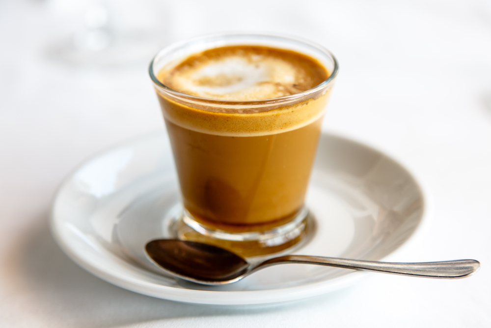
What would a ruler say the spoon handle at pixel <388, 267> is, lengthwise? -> Roughly 71 millimetres
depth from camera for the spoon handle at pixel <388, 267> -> Roughly 237 millimetres
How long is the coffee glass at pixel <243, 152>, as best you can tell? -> Roughly 85 millimetres
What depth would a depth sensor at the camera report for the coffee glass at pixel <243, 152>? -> Roughly 262 millimetres
